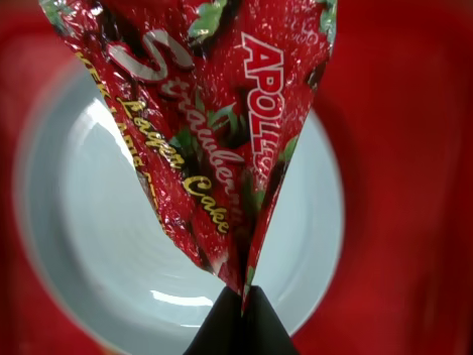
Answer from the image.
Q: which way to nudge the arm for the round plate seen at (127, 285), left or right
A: left
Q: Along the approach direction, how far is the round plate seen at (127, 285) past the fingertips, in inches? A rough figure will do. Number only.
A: 3
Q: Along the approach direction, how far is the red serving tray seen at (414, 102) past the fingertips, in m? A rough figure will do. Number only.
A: 0.09
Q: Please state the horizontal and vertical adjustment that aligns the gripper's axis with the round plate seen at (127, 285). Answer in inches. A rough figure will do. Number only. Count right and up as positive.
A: (-3, -3)
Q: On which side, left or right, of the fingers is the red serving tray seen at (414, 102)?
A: right
